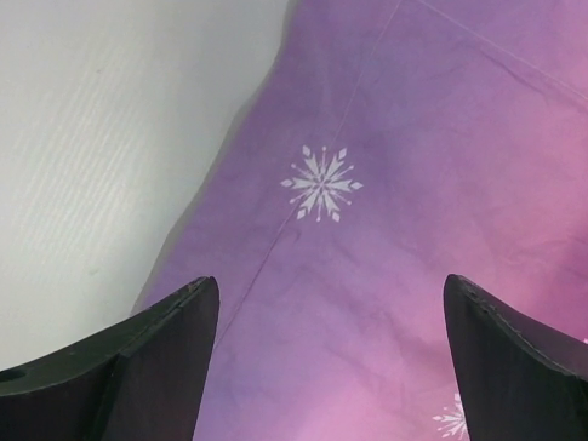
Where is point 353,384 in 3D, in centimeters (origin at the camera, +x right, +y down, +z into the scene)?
(3.8, 10.5, 29.9)

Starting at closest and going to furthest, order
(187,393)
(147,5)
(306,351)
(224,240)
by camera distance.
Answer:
(187,393) → (147,5) → (224,240) → (306,351)

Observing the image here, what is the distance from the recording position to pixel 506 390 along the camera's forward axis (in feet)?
0.306

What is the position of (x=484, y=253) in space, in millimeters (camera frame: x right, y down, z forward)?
(118, 21, 285)

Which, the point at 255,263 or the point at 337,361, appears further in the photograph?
the point at 337,361

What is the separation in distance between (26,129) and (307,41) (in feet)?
0.494

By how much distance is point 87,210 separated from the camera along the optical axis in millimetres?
262

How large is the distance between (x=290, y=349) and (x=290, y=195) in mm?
96

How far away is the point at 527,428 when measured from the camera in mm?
83

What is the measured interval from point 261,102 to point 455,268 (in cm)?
15.2

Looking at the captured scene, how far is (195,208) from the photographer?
265 mm

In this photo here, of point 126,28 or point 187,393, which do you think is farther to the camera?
point 126,28

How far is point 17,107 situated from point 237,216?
12.2 centimetres

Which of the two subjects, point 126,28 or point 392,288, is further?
point 392,288

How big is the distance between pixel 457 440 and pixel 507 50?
0.831ft

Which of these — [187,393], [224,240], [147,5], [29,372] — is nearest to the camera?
[29,372]

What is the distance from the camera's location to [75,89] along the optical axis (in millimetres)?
247

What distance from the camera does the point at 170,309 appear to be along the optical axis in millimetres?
115

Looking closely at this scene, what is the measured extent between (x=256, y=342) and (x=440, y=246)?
125 millimetres

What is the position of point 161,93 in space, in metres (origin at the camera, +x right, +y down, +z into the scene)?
(-0.068, -0.065, 0.250)

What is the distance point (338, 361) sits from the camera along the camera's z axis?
0.294 m

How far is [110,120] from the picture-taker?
0.825ft

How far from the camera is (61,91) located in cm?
24.6
